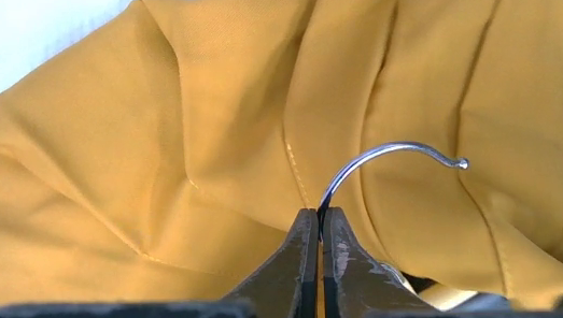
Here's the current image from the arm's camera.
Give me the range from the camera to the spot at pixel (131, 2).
About 9 in.
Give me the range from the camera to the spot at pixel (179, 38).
About 8 in.
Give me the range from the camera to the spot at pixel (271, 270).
About 4 in.
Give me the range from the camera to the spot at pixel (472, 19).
About 8 in.
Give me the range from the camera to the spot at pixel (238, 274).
About 10 in.
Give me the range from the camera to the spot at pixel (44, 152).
About 8 in.
